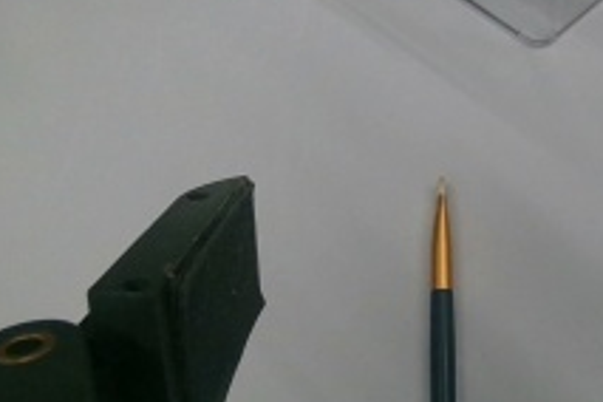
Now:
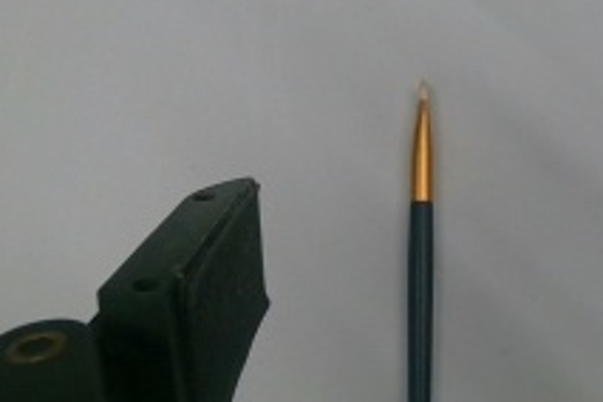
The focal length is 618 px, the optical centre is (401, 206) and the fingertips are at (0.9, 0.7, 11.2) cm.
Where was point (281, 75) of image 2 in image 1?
[307, 173]
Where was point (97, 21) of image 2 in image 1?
[138, 126]
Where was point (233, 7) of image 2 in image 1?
[264, 114]
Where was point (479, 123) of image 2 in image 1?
[496, 215]
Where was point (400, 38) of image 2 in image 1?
[418, 140]
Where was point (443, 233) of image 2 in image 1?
[464, 321]
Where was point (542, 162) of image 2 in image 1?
[557, 251]
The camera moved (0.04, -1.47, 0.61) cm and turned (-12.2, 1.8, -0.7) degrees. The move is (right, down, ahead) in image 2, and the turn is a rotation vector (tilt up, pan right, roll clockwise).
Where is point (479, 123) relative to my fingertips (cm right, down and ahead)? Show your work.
Same point in image 1: (496, 215)
Lens distortion: small
Corrected for the turn = (496, 215) rotated by (12.2, -1.8, 0.7) degrees = (479, 83)
Shift in y = 83 - 123 = -40 px
Pixels from centre = 83 - 206 = -123 px
Depth = (focal length * move down - pixels from centre * move ahead) / shift = (618 * (-1.47) - (-123) * 0.61) / (-40) = (-908.46 - (-75.03)) / (-40) = -833.43 / (-40) = 20.8 cm
Right of the camera = (x - centre x) * depth / focal length = (479 - 401) * 20.8 / 618 = 2.6 cm
Down from the camera = (y - centre y) * depth / focal length = (123 - 206) * 20.8 / 618 = -2.8 cm
Offset = (right, down, depth) - fingertips = (2.6, -2.8, 20.8) - (0.9, 0.7, 11.2) = (1.7, -3.5, 9.6) cm
Is that point where the fingertips would close? no
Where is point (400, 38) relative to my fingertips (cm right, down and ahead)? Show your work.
Same point in image 1: (418, 140)
Lens distortion: small
Corrected for the turn = (418, 140) rotated by (12.2, -1.8, 0.7) degrees = (401, 2)
Shift in y = 2 - 38 = -36 px
Pixels from centre = 2 - 206 = -204 px
Depth = (focal length * move down - pixels from centre * move ahead) / shift = (618 * (-1.47) - (-204) * 0.61) / (-36) = (-908.46 - (-124.44)) / (-36) = -784.02 / (-36) = 21.8 cm
Right of the camera = (x - centre x) * depth / focal length = (400 - 401) * 21.8 / 618 = 0.0 cm
Down from the camera = (y - centre y) * depth / focal length = (38 - 206) * 21.8 / 618 = -5.9 cm
Offset = (right, down, depth) - fingertips = (0.0, -5.9, 21.8) - (0.9, 0.7, 11.2) = (-0.9, -6.6, 10.6) cm
Is that point where the fingertips would close? no
